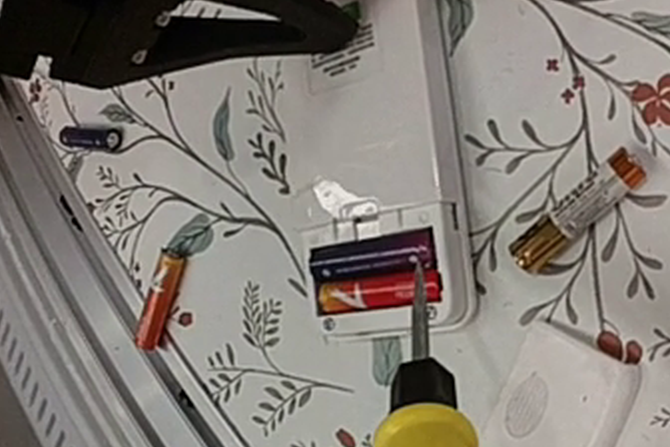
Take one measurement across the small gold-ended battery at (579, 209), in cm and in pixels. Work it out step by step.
Physical span ≈ 4.2 cm
Edges: (518, 263), (635, 161)
Apparent span = √((635 − 518)² + (263 − 161)²) = 155 px
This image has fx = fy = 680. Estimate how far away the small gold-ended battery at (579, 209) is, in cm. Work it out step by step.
Depth = focal length × physical span / apparent span = 680 × 4.2 / 155 = 18.4 cm
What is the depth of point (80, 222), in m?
0.302
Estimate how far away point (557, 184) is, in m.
0.191
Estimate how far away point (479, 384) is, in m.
0.200
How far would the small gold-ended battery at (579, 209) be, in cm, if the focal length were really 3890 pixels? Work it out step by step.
Depth = focal length × physical span / apparent span = 3890 × 4.2 / 155 = 105.4 cm
